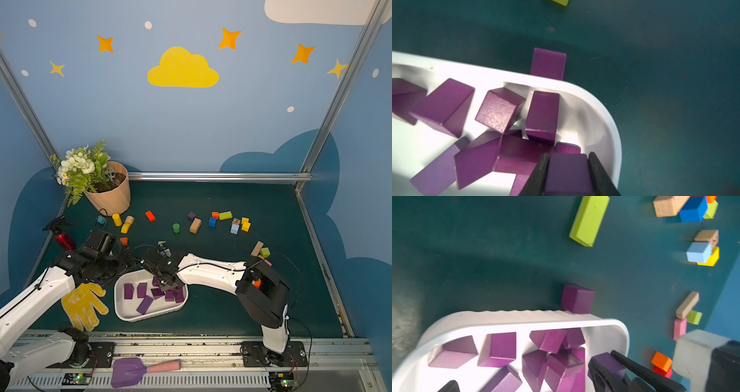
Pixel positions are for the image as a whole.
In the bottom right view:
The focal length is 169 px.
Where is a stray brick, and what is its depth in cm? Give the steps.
Position in the image: (577, 298)
Edges: (561, 296), (592, 303)
Size in pixels = √((592 - 561)² + (303 - 296)²) = 32 px
True size ≈ 3.9 cm
Depth = focal length × true size / size in pixels = 169 × 3.9 / 32 = 20.6 cm
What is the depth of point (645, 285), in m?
0.323
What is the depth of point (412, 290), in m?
0.147
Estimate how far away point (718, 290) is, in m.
0.536
